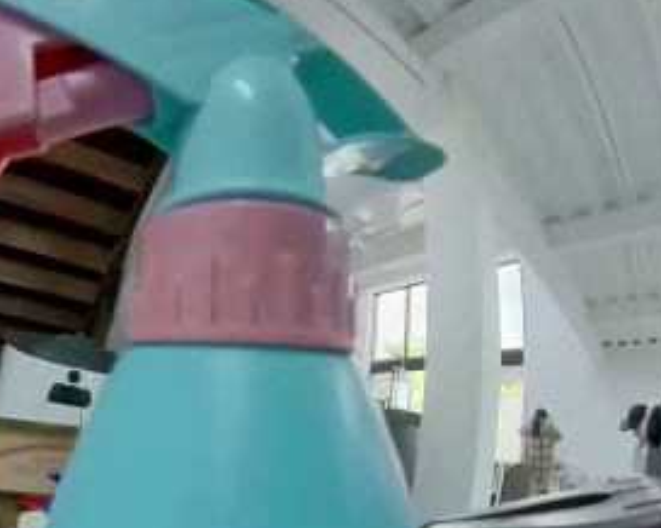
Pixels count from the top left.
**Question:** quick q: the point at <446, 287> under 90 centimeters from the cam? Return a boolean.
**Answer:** false

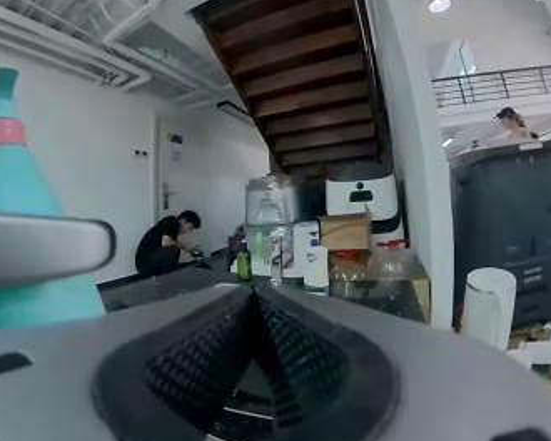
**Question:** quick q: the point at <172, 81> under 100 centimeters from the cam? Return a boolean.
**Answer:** false

